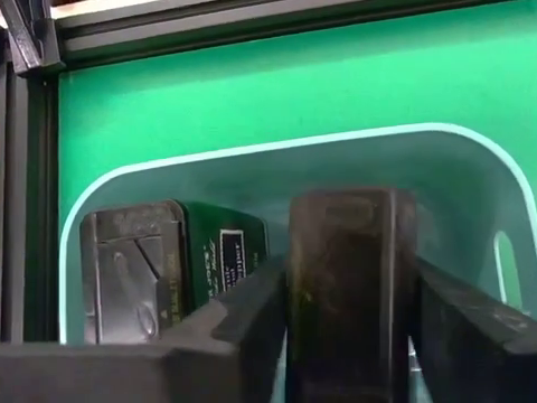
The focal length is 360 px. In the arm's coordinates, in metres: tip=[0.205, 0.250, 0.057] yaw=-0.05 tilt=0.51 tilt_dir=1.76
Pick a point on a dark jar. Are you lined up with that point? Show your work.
Dark jar: at (349, 279)
Where the gripper would land: (344, 268)
Error right in the picture ≈ 0.002 m
Error up in the picture ≈ -0.002 m
Picture right, in the arm's axes = (cos(yaw), sin(yaw)) = (cos(-0.05), sin(-0.05)) = (0.999, -0.050)
Picture up, in the arm's axes = (-sin(yaw), cos(yaw)) = (0.050, 0.999)
Move = error right × picture right + error up × picture up = 0.002 × (0.999, -0.050) + (-0.002) × (0.050, 0.999) = (0.002, -0.002) m
Goal = tip + move = (0.205, 0.250) + (0.002, -0.002) = (0.207, 0.248) m
Distance to move = √(0.002² + (-0.002)²) = 0.003 m
Lined up (within 0.02 m)? 0.003 < 0.02, so yes
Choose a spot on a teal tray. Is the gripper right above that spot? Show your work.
Teal tray: at (284, 147)
Where the gripper would land: (344, 268)
Error right in the picture ≈ -0.019 m
Error up in the picture ≈ 0.038 m
Picture right, in the arm's axes = (cos(yaw), sin(yaw)) = (cos(-0.05), sin(-0.05)) = (0.999, -0.050)
Picture up, in the arm's axes = (-sin(yaw), cos(yaw)) = (0.050, 0.999)
Move = error right × picture right + error up × picture up = -0.019 × (0.999, -0.050) + 0.038 × (0.050, 0.999) = (-0.017, 0.039) m
Goal = tip + move = (0.205, 0.250) + (-0.017, 0.039) = (0.188, 0.289) m
Distance to move = √((-0.017)² + 0.039²) = 0.043 m
Lined up (within 0.02 m)? 0.043 ≥ 0.02, so no
